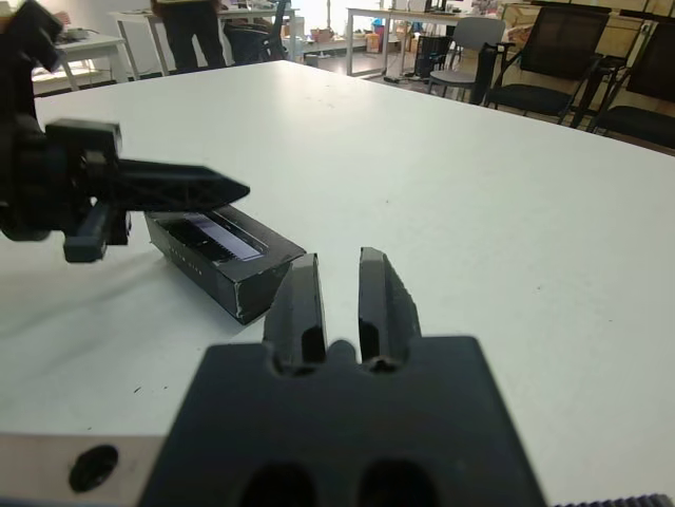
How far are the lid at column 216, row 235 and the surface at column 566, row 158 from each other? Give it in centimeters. 43.6 cm.
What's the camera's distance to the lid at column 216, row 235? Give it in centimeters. 21.3 cm.
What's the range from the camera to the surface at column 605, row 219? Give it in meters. 0.298 m.
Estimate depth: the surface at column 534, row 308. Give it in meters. 0.212 m.
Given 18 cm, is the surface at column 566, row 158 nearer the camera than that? No.
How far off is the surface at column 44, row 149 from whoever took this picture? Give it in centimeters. 16.1 cm.
